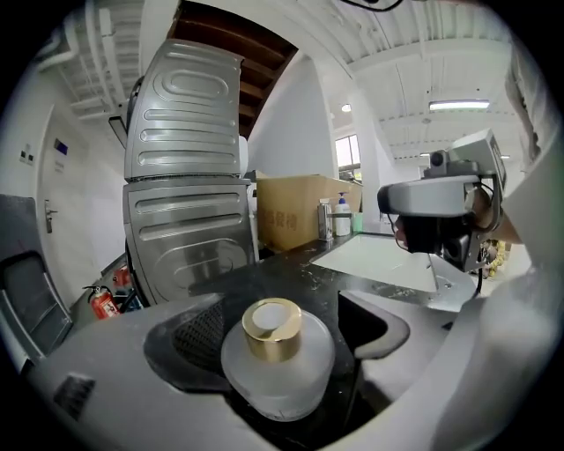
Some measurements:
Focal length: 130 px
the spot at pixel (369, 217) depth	62.8 inches
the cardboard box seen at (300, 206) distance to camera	25.0 inches
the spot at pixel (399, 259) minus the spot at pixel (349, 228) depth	-12.8 inches
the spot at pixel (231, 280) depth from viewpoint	10.6 inches
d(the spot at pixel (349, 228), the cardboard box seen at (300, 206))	10.4 inches
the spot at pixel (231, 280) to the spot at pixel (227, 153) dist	20.7 inches
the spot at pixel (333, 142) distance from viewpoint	40.9 inches
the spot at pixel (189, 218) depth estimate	17.5 inches
